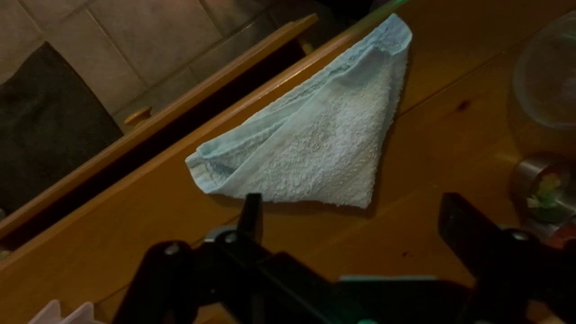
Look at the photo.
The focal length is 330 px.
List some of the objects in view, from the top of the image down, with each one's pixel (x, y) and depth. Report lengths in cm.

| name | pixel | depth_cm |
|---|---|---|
| white plastic object | [544, 81] | 29.8 |
| dark gray mat | [51, 123] | 114.0 |
| light blue towel | [321, 140] | 29.6 |

